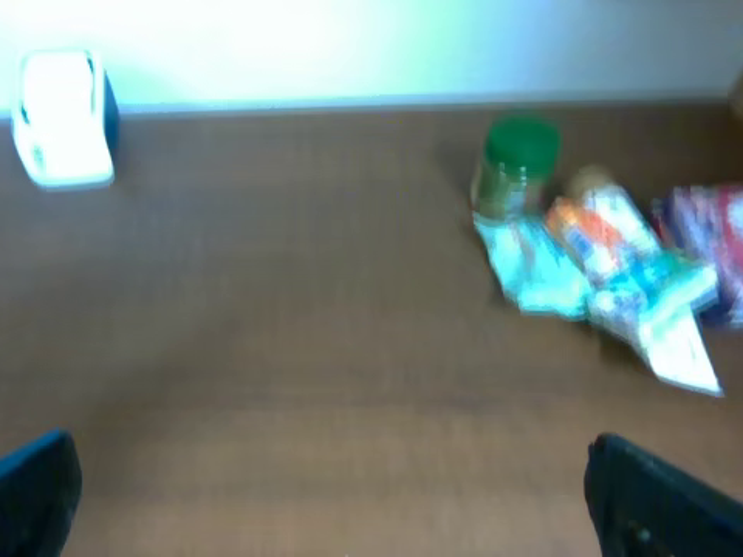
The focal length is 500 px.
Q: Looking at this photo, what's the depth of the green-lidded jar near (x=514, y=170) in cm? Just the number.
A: 45.2
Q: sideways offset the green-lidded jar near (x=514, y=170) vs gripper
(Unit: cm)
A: right 16.7
